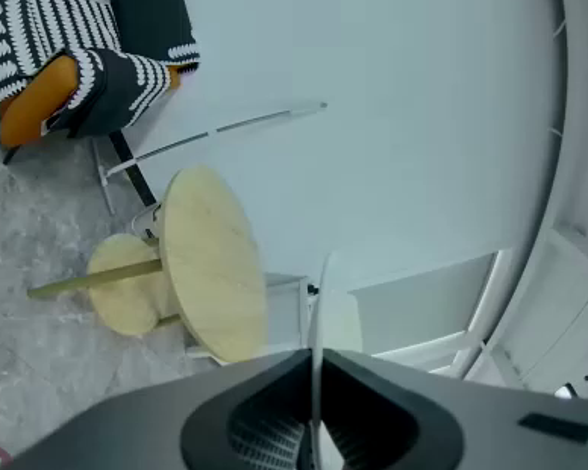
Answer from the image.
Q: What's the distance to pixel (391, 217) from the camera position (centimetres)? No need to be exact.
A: about 125 cm
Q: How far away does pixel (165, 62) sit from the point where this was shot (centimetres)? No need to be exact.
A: about 74 cm
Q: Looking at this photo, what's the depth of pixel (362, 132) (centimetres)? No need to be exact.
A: about 100 cm
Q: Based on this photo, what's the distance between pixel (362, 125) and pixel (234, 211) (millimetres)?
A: about 709 mm
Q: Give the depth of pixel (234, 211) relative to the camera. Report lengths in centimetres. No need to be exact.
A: about 80 cm
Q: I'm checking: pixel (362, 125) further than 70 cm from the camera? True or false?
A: true
